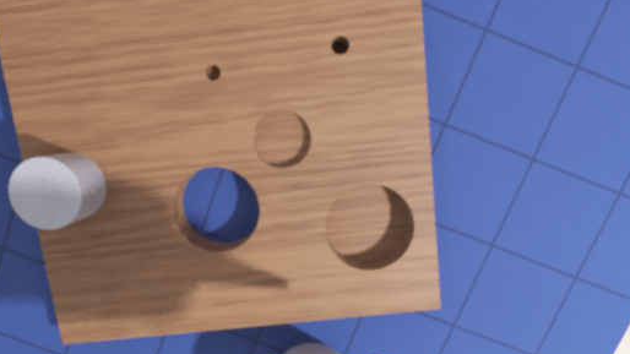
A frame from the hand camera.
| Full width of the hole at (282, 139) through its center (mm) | 25 |
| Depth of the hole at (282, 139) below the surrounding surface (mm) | 4 |
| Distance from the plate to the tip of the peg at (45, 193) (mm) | 21 |
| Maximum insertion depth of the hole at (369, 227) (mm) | 12 |
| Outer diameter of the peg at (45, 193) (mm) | 30 |
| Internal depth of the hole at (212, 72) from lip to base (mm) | 6 |
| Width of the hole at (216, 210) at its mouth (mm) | 39 |
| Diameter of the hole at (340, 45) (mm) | 8 |
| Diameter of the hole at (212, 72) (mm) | 7 |
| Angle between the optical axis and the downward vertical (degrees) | 7 |
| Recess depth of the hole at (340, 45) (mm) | 12 |
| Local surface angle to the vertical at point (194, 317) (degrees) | 90 |
